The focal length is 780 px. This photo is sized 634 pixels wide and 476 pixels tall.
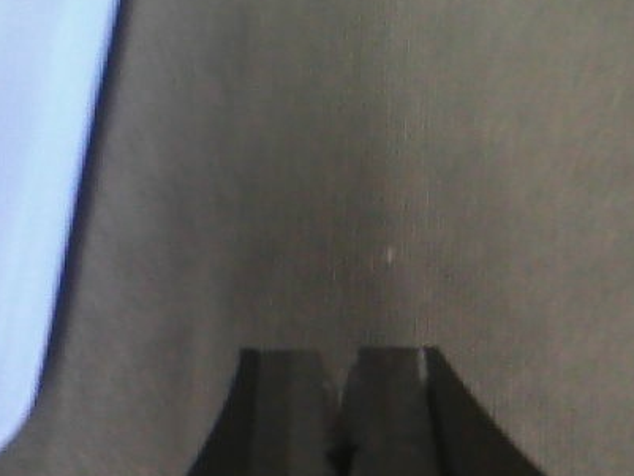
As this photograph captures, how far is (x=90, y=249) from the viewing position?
0.327 metres

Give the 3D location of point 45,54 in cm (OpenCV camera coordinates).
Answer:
(-11.7, -7.9, 33.7)

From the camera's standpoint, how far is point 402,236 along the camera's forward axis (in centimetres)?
32.3

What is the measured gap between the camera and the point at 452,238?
0.322 m

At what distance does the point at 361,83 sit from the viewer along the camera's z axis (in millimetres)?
338

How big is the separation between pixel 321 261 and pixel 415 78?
0.091m

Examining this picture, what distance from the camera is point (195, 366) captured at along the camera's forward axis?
30.2 centimetres

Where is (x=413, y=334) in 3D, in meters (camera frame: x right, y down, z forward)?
(0.038, 0.038, 0.314)

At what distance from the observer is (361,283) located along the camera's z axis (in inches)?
12.56

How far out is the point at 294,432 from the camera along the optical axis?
0.310ft

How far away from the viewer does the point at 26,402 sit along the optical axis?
0.954ft

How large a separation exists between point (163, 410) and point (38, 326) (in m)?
0.054

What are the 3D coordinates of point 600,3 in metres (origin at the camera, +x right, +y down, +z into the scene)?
(0.127, -0.105, 0.344)

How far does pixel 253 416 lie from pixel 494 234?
0.239 m

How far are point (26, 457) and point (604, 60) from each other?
0.951 feet

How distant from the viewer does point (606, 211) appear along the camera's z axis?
0.324m

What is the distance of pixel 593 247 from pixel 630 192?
29 millimetres

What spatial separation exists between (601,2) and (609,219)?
0.329ft
